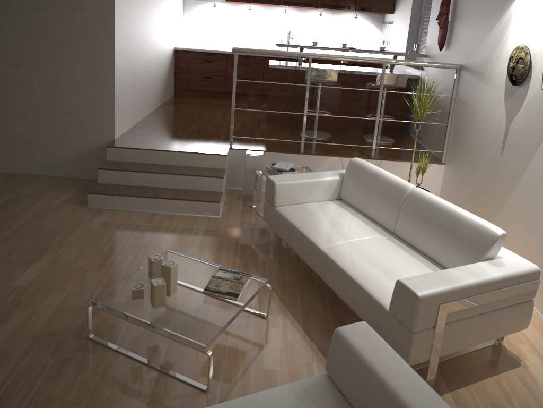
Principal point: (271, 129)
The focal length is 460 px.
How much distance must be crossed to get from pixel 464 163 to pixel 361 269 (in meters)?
2.20

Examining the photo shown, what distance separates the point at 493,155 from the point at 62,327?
3.43m

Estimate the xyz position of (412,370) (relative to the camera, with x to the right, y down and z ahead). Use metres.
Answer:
(0.52, 0.88, 1.71)

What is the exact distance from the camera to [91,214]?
4125mm

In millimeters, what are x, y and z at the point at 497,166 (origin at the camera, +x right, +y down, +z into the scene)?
(1866, 305, 3832)

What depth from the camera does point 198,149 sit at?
478cm

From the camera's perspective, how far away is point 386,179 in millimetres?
3433

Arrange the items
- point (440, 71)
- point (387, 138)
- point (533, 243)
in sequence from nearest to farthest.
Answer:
point (533, 243), point (440, 71), point (387, 138)

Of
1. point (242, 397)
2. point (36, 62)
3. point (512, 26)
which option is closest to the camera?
point (242, 397)

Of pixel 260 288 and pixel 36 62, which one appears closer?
pixel 260 288

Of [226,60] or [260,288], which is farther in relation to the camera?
[226,60]

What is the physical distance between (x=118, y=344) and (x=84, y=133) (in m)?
2.81

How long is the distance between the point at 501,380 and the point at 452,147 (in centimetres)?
263

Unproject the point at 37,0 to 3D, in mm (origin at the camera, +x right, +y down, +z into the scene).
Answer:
(-2300, -1263, 4561)

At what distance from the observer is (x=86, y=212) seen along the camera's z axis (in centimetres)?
415

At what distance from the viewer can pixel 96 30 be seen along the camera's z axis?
4.63 meters

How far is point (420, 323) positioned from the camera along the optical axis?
224cm

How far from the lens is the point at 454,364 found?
2.59 meters

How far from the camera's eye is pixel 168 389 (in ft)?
7.45

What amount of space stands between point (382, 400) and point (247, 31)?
23.3 feet

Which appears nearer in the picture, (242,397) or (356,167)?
(242,397)

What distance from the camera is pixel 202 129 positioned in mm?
5614

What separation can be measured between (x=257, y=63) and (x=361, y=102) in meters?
2.23
